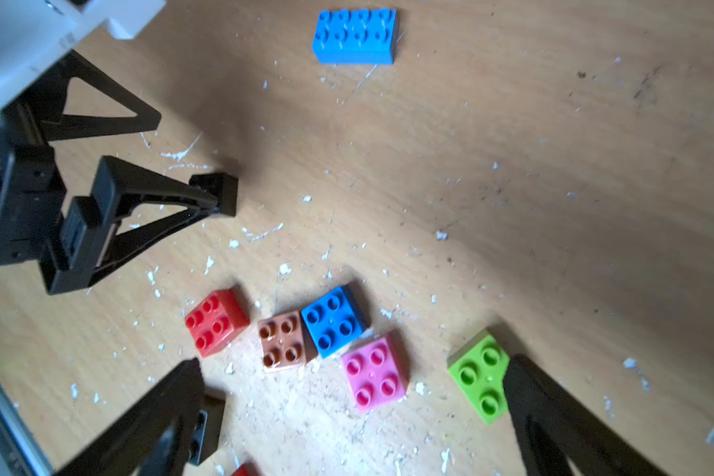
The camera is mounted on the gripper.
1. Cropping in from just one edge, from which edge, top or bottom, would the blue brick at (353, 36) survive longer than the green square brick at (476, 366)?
bottom
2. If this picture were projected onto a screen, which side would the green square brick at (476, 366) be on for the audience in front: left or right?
right
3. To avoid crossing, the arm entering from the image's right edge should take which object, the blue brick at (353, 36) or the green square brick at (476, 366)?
the green square brick
